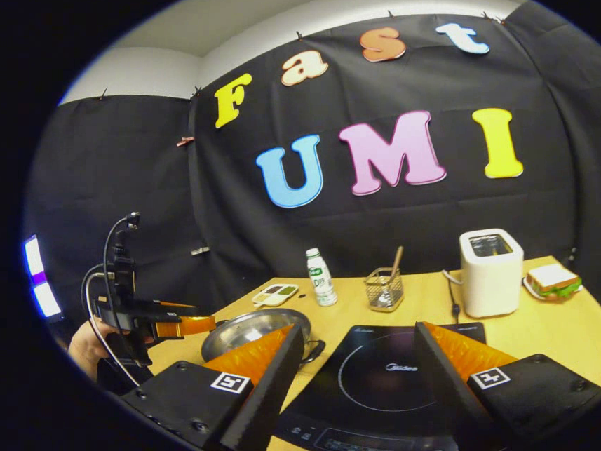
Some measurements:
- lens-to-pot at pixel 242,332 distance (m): 0.534
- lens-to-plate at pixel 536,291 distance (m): 0.286
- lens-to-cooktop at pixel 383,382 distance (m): 0.247
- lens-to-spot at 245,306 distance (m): 0.811
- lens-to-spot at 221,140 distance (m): 1.116
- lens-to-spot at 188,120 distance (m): 1.230
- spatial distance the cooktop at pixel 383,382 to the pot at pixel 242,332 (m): 0.401
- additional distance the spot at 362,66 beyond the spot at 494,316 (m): 0.393
